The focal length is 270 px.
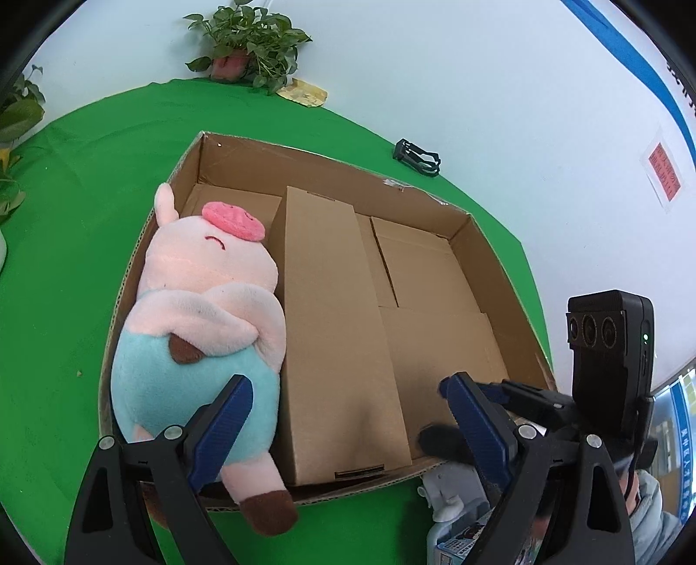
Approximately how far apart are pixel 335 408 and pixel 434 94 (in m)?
1.018

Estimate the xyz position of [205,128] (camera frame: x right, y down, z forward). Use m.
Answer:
(-0.319, -0.385, 0.456)

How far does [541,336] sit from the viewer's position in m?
0.554

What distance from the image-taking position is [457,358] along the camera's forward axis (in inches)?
13.32

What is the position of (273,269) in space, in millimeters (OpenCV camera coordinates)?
(-52, -20, 185)

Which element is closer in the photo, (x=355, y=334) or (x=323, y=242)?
(x=355, y=334)

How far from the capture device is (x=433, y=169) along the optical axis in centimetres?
81.1

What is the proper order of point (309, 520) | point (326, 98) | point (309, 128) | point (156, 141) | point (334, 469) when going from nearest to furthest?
point (334, 469) < point (309, 520) < point (156, 141) < point (309, 128) < point (326, 98)

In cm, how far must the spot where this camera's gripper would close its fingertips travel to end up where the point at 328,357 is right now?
5.3

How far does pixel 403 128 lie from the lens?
0.847 meters

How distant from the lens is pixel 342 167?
0.363 m

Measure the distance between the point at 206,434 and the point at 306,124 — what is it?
0.832 meters

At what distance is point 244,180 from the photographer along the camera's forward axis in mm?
340

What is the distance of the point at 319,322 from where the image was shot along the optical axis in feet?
0.640

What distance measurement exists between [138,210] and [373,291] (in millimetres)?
328

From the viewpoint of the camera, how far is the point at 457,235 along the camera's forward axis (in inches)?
19.88

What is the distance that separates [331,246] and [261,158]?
0.628 ft

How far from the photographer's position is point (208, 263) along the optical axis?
137 mm

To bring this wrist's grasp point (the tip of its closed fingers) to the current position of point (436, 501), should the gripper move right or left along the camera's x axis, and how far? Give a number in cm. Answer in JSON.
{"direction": "right", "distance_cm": 8.7}

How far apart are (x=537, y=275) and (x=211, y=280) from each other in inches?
49.25

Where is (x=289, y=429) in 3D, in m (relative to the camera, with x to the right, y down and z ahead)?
(-0.034, 0.078, 0.144)

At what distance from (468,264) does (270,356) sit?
433 millimetres

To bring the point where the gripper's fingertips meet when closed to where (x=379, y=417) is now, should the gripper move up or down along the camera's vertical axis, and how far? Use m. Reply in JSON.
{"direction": "down", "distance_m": 0.048}

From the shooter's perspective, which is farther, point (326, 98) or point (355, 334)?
point (326, 98)

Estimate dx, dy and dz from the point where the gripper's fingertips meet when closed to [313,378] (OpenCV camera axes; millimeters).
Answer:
(-21, 18, 38)

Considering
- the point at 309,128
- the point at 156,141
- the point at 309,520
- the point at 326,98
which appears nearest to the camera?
the point at 309,520

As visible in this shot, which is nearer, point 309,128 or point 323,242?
point 323,242
